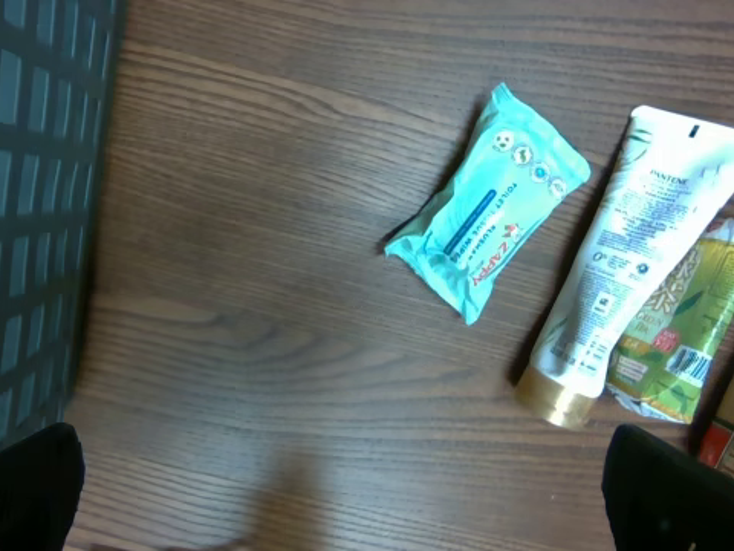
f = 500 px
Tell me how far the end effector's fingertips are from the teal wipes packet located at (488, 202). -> About 9.5 inches.
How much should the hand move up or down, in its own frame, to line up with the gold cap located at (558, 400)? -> Down by 5.3 inches.
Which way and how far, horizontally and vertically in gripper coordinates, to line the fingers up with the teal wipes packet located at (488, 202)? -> Right by 3.7 inches, then down by 0.8 inches.
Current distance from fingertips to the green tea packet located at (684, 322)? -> About 11.9 inches.
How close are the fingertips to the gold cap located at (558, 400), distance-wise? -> About 10.3 inches.
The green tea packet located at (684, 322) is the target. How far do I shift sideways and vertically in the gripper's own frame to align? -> Right by 8.5 inches, then down by 3.4 inches.
